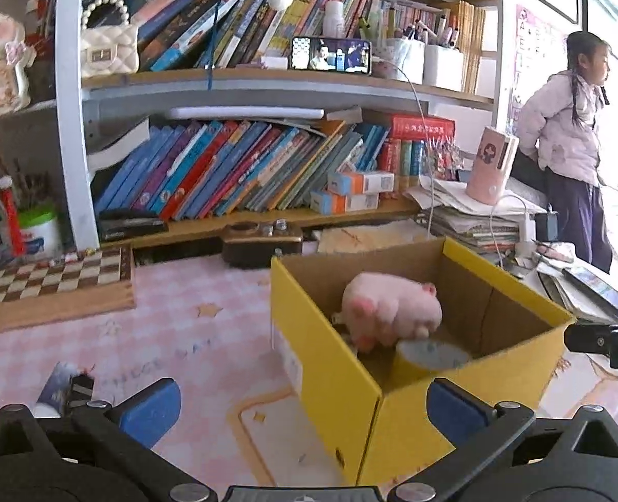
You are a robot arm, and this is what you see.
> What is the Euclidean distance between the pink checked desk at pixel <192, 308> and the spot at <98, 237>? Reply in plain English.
Taking depth into account, the pink checked desk at pixel <192, 308> and the spot at <98, 237> are 10.1 in apart.
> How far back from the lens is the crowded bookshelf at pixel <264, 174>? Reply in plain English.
The crowded bookshelf at pixel <264, 174> appears at a camera distance of 30.3 in.
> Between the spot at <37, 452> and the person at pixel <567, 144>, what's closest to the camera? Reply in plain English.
Of the person at pixel <567, 144> and the spot at <37, 452>, the one nearer the lens is the spot at <37, 452>.
